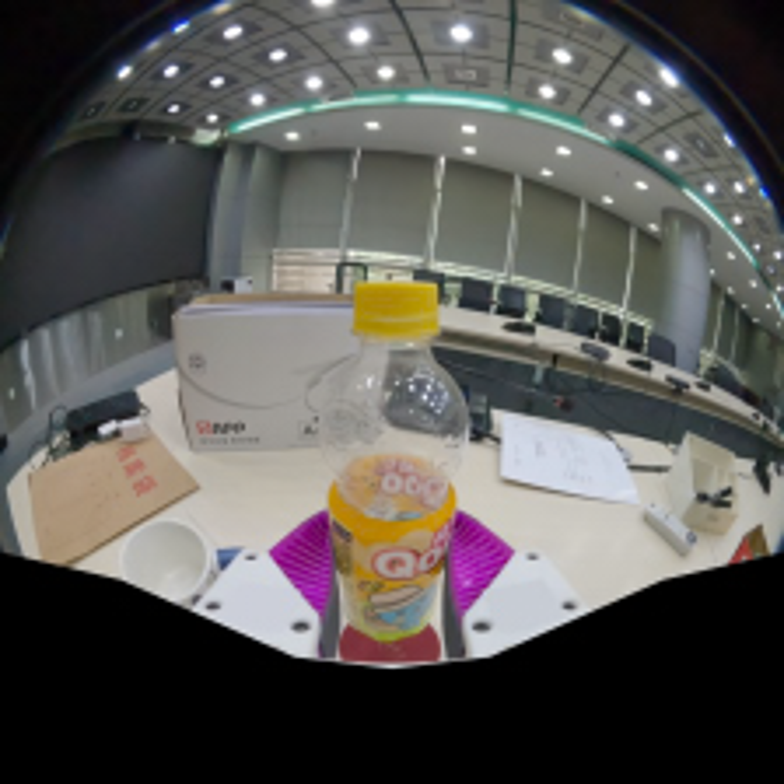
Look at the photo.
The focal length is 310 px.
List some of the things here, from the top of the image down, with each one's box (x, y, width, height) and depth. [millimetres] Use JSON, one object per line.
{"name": "black chair", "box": [458, 280, 36, 32], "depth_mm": 4482}
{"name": "black chair", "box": [497, 284, 28, 34], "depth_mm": 4614}
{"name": "white cardboard box", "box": [175, 294, 182, 158], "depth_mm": 388}
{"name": "black chair", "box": [536, 294, 31, 35], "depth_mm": 4457}
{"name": "black chair", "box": [570, 304, 28, 32], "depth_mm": 4374}
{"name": "black chair", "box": [598, 315, 25, 31], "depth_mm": 4728}
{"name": "black chair", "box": [626, 322, 18, 32], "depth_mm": 4636}
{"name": "white paper sheet", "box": [500, 413, 140, 91], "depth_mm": 501}

